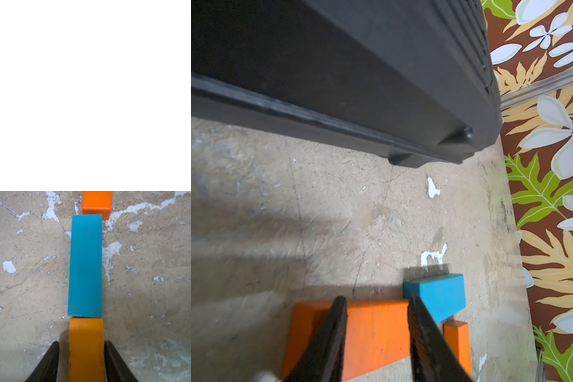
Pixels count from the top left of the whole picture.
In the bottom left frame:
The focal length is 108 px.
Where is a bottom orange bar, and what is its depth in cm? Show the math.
Pixel: (86, 348)
Endpoints: (69, 349), (104, 349)
Apparent size = 104 − 69 = 35 px
True size ≈ 2.8 cm
Depth = focal length × true size ÷ apparent size = 108 × 2.8 ÷ 35 = 8.6 cm
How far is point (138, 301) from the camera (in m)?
0.102
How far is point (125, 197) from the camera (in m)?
0.120
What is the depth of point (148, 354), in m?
0.095
